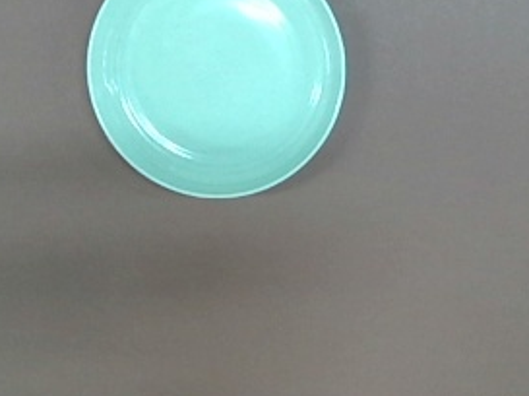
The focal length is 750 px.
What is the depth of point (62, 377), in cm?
64.0
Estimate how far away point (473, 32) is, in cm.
59.4
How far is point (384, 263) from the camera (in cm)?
62.3
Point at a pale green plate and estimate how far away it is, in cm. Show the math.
Pixel: (216, 47)
Edges: (88, 67), (343, 67)
Size in the image = 343 − 88 = 255 px
Real size ≈ 19.7 cm
Depth = focal length × real size ÷ size in the image = 750 × 19.7 ÷ 255 = 57.9 cm
